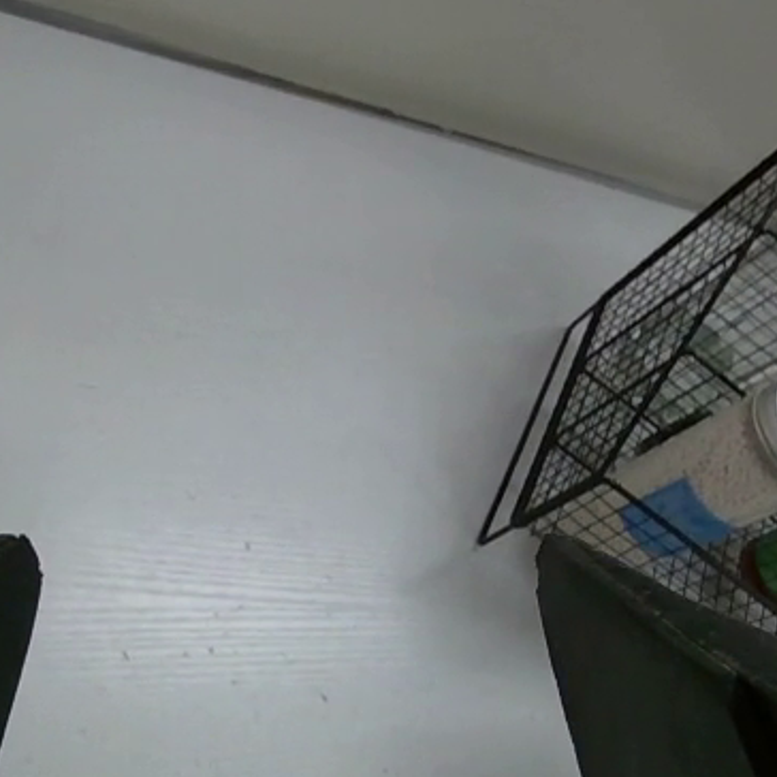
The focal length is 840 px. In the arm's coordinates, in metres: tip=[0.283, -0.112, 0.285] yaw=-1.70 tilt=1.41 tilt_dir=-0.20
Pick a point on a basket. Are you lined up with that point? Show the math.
Basket: at (626, 385)
Where the gripper would land if it went straight down: (57, 772)
Error right in the image ≈ 0.281 m
Error up in the image ≈ 0.219 m
Image right, in the arm's axes = (cos(yaw), sin(yaw)) = (cos(-1.70), sin(-1.70)) = (-0.129, -0.992)
Image up, in the arm's axes = (-sin(yaw), cos(yaw)) = (0.992, -0.129)
Move = error right × image right + error up × image up = 0.281 × (-0.129, -0.992) + 0.219 × (0.992, -0.129) = (0.181, -0.307) m
Target = tip + move = (0.283, -0.112) + (0.181, -0.307) = (0.464, -0.419) m
Length of the move = √(0.181² + (-0.307)²) = 0.356 m
Lined up (within 0.02 m)? 0.356 ≥ 0.02, so no
